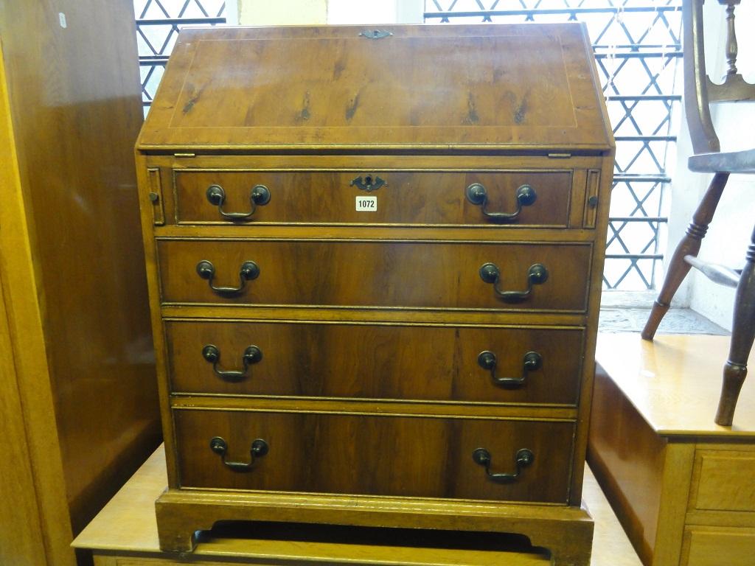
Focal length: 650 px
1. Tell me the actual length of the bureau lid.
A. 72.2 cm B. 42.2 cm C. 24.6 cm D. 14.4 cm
A.
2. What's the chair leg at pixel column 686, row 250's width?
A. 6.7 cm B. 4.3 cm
B.
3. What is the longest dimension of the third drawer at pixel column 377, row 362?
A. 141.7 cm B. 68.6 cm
B.
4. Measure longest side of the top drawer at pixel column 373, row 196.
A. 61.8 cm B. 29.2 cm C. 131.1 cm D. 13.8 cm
A.
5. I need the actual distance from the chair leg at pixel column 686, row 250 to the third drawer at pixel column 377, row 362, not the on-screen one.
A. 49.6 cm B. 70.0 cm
B.
